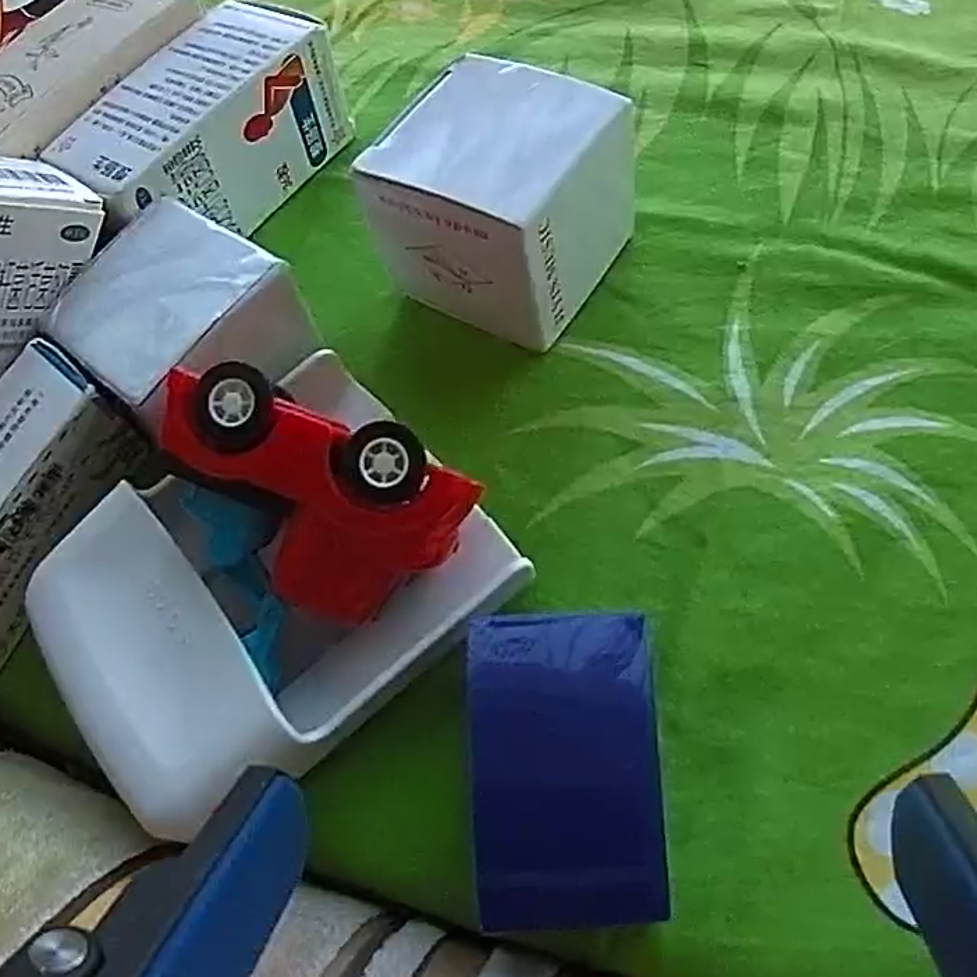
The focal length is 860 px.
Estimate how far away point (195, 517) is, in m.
0.134
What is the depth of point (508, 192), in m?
0.142
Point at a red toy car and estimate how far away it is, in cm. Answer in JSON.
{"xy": [311, 483], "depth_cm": 12.7}
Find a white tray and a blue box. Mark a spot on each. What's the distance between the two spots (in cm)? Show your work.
White tray: at (171, 681), depth ≈ 12.7 cm
Blue box: at (568, 771), depth ≈ 12.1 cm
Difference in the image plane ≈ 6.7 cm
Depth difference = 12.7 − 12.1 = 0.6 cm
Distance = √(difference in the image plane² + depth difference²) = √(6.7² + 0.6²) = 6.7 cm
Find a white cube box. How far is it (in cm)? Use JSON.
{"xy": [505, 198], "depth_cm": 14.1}
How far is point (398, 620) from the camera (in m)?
0.141
